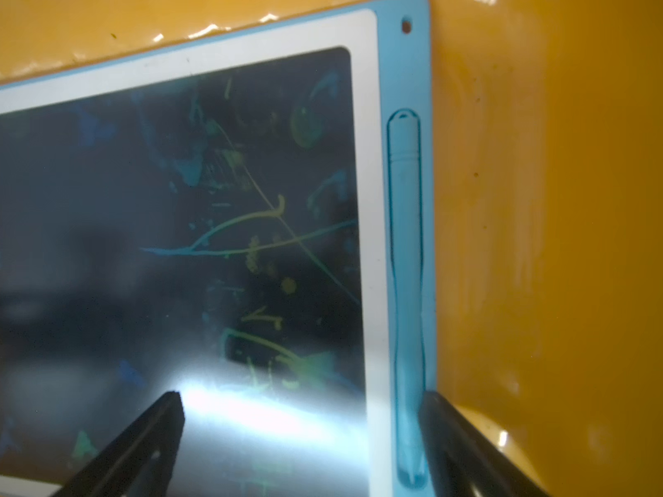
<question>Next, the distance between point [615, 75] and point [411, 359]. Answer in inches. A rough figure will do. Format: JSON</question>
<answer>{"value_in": 4}</answer>
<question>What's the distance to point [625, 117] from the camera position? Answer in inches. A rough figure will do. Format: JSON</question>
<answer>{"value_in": 3}</answer>
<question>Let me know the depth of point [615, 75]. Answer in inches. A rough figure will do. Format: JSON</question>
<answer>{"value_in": 3}</answer>
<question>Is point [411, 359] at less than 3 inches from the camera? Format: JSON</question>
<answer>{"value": false}</answer>
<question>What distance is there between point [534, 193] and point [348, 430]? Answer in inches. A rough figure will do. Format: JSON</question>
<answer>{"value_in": 4}</answer>
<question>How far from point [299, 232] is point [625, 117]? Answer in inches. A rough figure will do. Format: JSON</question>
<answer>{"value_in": 4}</answer>
